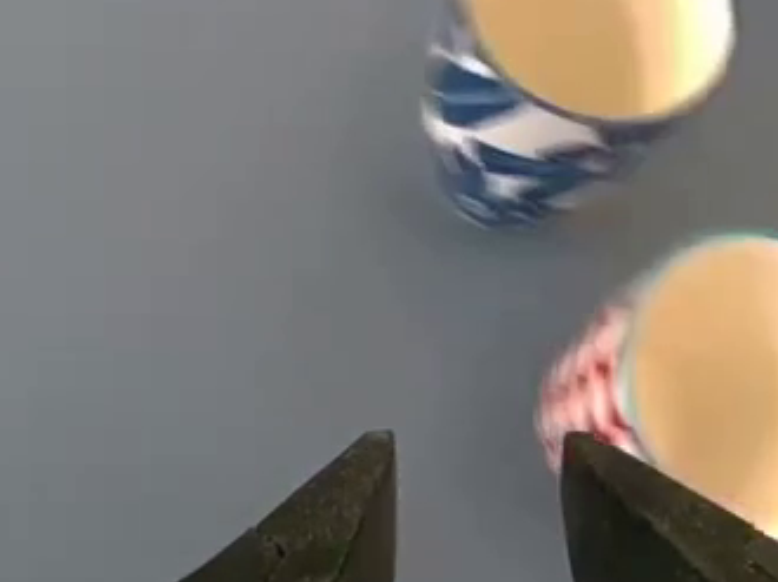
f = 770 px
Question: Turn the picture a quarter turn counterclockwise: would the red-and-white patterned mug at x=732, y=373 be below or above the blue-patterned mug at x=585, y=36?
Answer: above

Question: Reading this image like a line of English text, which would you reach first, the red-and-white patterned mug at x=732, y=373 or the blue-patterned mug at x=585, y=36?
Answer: the blue-patterned mug

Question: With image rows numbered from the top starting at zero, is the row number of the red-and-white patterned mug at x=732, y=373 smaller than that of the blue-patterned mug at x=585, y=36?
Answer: no

